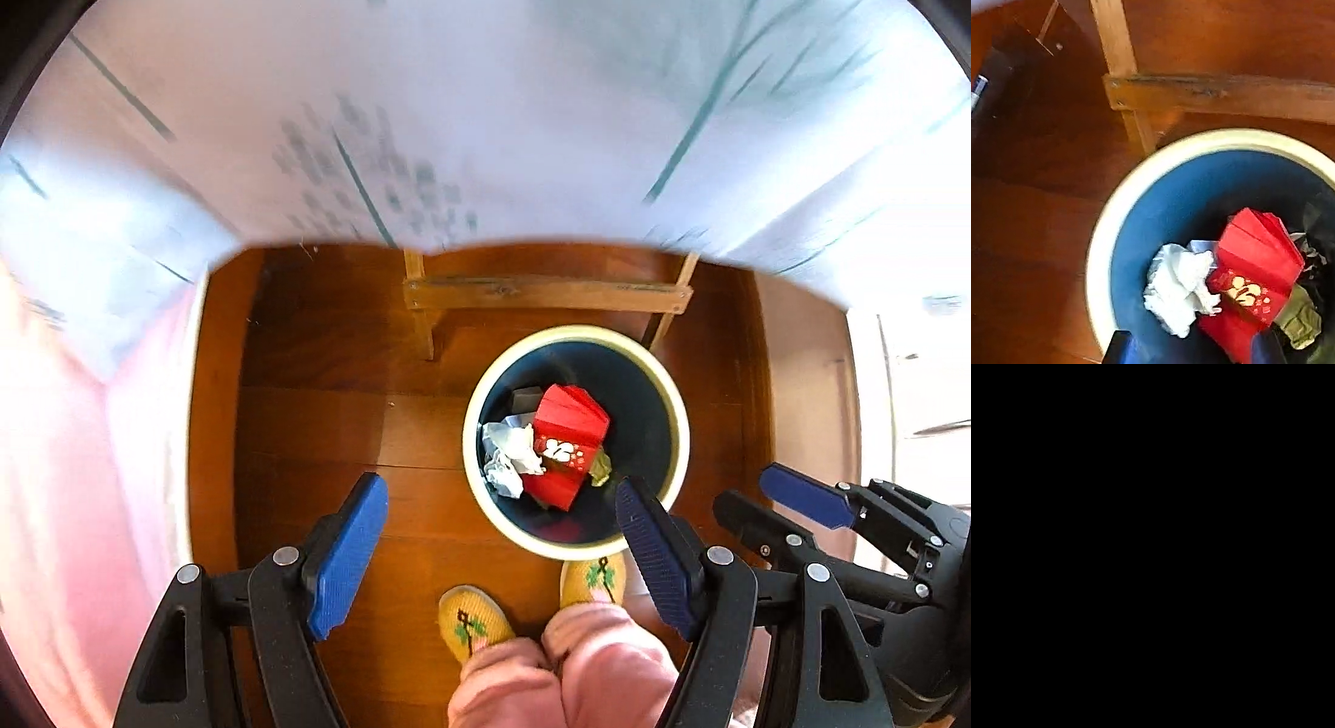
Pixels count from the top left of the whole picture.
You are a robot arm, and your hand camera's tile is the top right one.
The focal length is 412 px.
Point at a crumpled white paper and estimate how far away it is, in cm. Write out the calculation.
Location: (1176, 288)
Edges: (1174, 244), (1186, 336)
Span in the image = √((1186 - 1174)² + (336 - 244)²) = 93 px
Actual span ≈ 9.7 cm
Distance from the camera = focal length × actual span / span in the image = 412 × 9.7 / 93 = 43.0 cm
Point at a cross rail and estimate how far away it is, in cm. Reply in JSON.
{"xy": [1279, 95], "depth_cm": 42.3}
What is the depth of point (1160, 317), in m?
0.410
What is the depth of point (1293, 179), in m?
0.371
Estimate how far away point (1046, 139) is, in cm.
68.3
